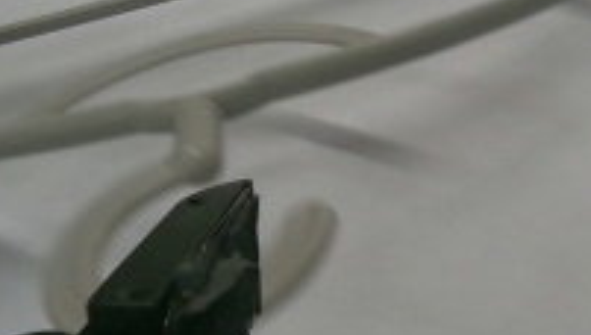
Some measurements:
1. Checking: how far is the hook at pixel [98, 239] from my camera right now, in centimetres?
24.3 centimetres
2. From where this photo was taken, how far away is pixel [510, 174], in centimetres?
21.6 centimetres
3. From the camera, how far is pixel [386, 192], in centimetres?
22.6 centimetres
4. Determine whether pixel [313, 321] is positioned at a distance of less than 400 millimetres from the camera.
yep
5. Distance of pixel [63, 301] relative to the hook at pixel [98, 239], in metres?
0.024 metres
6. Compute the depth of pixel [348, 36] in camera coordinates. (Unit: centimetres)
27.4 centimetres
